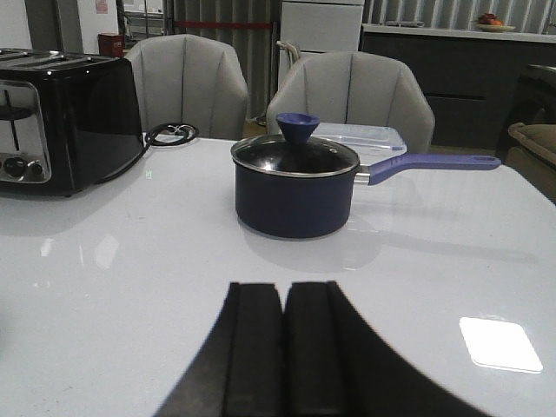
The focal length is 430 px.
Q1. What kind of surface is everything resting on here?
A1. The things in front are on a smooth white tabletop.

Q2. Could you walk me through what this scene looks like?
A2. A dark, lidded saucepan with a long handle stands on a white table, with a black and silver toaster off to the left. Two pale upholstered chairs are behind the table, and a counter with a dark front is further back. The dark shape of a gripper reaches in from the bottom edge.

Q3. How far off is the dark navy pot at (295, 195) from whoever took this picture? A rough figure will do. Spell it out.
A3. Fifty centimetres

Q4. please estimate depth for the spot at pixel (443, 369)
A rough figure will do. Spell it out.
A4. Thirty-five centimetres

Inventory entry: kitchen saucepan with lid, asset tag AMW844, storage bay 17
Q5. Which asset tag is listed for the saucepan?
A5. AMW844

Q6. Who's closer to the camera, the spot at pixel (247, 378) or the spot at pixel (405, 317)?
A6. The spot at pixel (247, 378)

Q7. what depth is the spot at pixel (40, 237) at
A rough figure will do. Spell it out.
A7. Fifty centimetres

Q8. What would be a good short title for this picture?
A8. Cookware and toaster on a table

